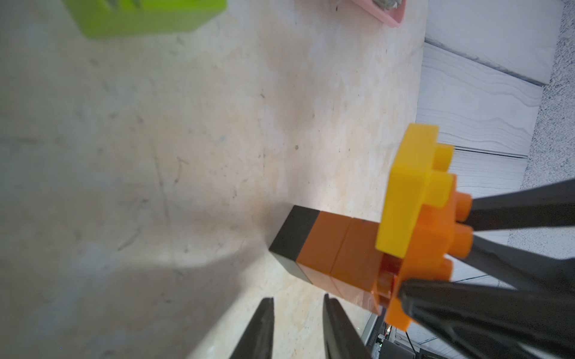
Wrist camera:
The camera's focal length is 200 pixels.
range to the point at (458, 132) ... 45.7 cm.
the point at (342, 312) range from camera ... 8.2 cm.
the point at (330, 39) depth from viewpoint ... 13.1 cm.
